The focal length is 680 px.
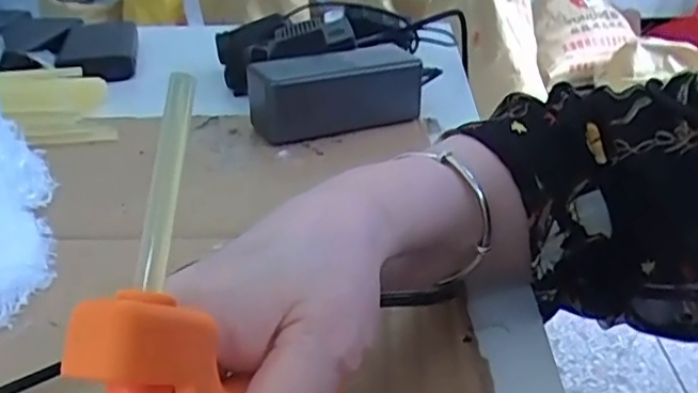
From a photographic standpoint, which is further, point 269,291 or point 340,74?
point 340,74

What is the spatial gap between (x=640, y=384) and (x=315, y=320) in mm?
1375

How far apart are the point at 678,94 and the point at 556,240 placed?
8.5cm

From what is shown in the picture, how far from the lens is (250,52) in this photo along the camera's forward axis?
26.22 inches

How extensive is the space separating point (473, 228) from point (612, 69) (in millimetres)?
2631

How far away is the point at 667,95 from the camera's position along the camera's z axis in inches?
12.25

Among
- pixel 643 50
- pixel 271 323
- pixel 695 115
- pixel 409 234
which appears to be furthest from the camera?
pixel 643 50

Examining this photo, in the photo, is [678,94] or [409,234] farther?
[678,94]

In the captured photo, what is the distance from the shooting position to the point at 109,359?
0.478ft

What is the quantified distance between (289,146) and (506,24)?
209.6cm

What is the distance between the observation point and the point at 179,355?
0.511ft

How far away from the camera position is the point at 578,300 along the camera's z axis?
352mm

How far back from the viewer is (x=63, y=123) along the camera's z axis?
544mm

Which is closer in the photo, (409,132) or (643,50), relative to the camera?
(409,132)

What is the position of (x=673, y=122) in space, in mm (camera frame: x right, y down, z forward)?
(142, -32, 297)

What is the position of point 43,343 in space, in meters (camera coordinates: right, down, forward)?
(-0.143, 0.069, 0.317)

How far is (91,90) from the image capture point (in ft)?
2.143

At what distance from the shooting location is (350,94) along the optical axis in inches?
20.20

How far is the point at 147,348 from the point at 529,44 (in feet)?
8.680

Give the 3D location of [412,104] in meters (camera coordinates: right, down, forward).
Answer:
(0.051, -0.074, 0.541)

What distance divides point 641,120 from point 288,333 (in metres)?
0.211

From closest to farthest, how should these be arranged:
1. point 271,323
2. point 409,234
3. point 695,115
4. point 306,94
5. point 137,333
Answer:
point 137,333
point 271,323
point 409,234
point 695,115
point 306,94

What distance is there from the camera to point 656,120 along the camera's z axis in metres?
0.309
